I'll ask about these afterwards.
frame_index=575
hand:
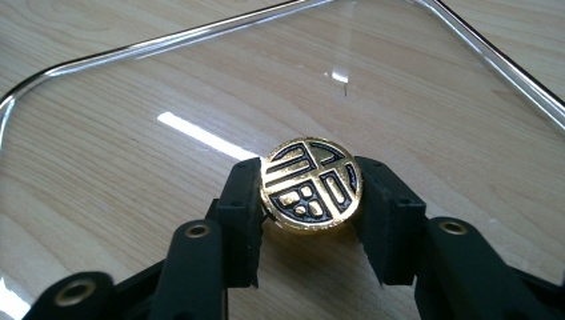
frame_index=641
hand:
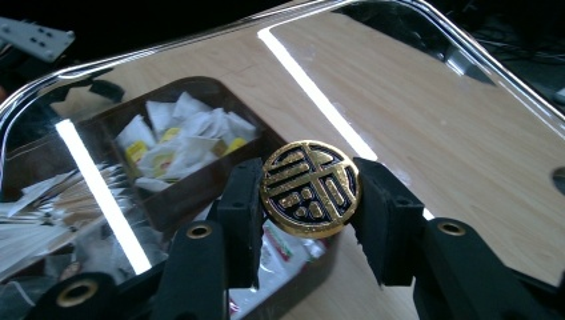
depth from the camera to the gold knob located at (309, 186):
3.6 in.
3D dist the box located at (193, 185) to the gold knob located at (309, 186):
7.3 in.
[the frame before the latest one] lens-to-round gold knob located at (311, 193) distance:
3.4 in.
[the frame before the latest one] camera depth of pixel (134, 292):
2.4 in.
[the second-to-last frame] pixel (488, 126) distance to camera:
5.3 in.
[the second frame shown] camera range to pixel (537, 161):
11.7 in.
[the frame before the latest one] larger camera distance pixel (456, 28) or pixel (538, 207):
Pixel (456, 28).
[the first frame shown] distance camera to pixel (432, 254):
2.4 in.
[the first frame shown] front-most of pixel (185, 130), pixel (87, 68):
Pixel (185, 130).
